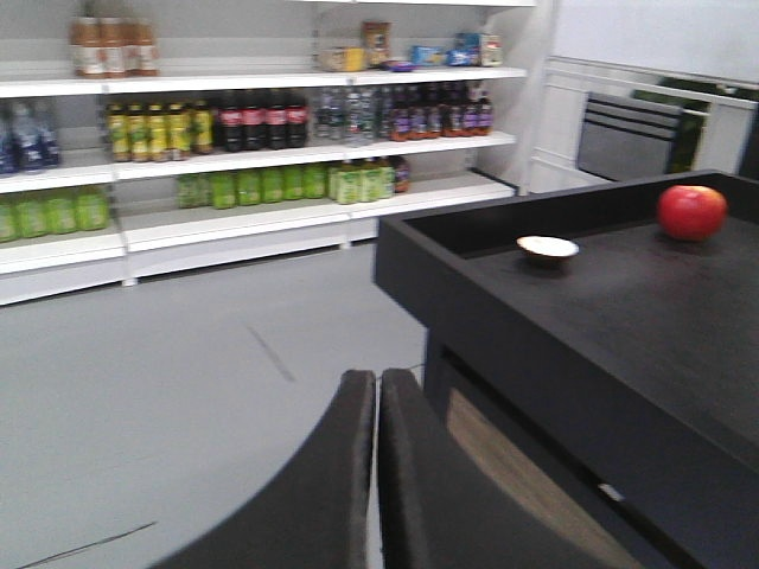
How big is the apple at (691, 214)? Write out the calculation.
Physical span ≈ 8.6 cm
Endpoints: (691, 185), (691, 240)
Span in pixels = 240 - 185 = 55 px
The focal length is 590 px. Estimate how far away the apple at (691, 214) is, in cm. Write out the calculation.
Distance from the camera = focal length * physical span / span in pixels = 590 * 8.6 / 55 = 92.3 cm
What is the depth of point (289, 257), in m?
2.560
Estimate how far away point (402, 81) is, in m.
2.527
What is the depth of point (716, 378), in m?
0.597
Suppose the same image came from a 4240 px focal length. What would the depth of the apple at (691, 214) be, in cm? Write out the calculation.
Distance from the camera = focal length * physical span / span in pixels = 4240 * 8.6 / 55 = 663.0 cm
